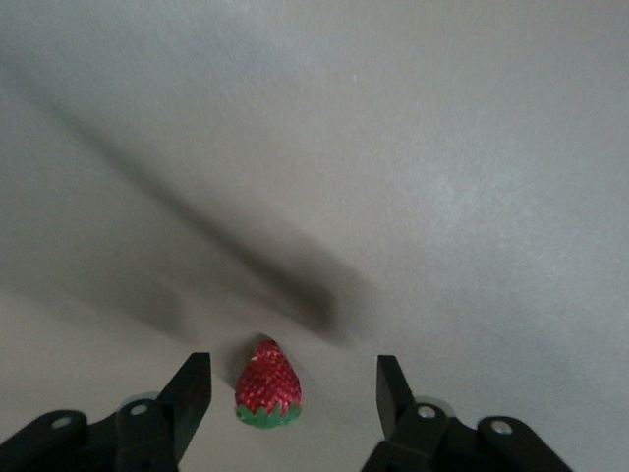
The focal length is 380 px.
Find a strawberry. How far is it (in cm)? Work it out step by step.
Pixel: (267, 388)
Edges: (267, 339), (267, 428)
Span in the image = 428 - 339 = 89 px
Physical span: about 3.8 cm
Depth = focal length * physical span / span in the image = 380 * 3.8 / 89 = 16.2 cm
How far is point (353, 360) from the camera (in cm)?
18.5
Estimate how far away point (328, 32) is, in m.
0.148
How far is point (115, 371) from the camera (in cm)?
18.4
